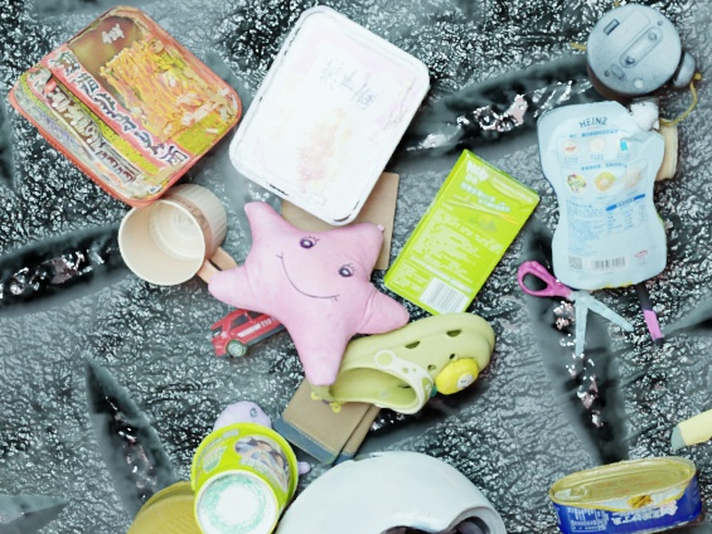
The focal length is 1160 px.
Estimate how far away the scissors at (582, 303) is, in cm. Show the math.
Opposite edges: (518, 267), (583, 353)
Real span parallel to the image plane ≈ 10.7 cm
Span in pixels = √((583 - 518)² + (353 - 267)²) = 108 px
Depth = focal length × real span / span in pixels = 1160 × 10.7 / 108 = 114.9 cm
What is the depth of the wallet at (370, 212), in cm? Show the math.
Opposite edges: (280, 212), (395, 212)
Real span parallel to the image plane ≈ 11.5 cm
Span in pixels = 395 - 280 = 115 px
Depth = focal length × real span / span in pixels = 1160 × 11.5 / 115 = 116.0 cm
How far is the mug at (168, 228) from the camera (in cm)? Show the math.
Opposite edges: (119, 253), (227, 219)
Real span parallel to the image plane ≈ 11.1 cm
Span in pixels = √((227 - 119)² + (253 - 219)²) = 113 px
Depth = focal length × real span / span in pixels = 1160 × 11.1 / 113 = 113.9 cm
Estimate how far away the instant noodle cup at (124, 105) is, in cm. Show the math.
Opposite edges: (56, 47), (187, 172)
Real span parallel to the image plane ≈ 17.1 cm
Span in pixels = √((187 - 56)² + (172 - 47)²) = 181 px
Depth = focal length × real span / span in pixels = 1160 × 17.1 / 181 = 109.6 cm
